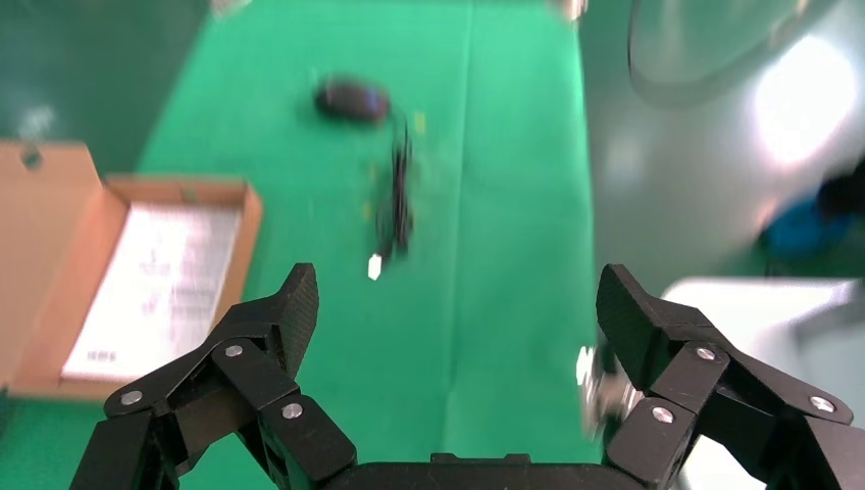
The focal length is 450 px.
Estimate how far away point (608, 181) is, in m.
0.49
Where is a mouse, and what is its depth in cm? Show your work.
Pixel: (351, 99)
Edges: (316, 91), (389, 108)
Apparent size = √((389 - 316)² + (108 - 91)²) = 75 px
Actual size ≈ 8.9 cm
Distance = focal length × actual size / apparent size = 450 × 8.9 / 75 = 53.4 cm
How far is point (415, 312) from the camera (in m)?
0.44
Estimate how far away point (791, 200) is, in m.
0.47
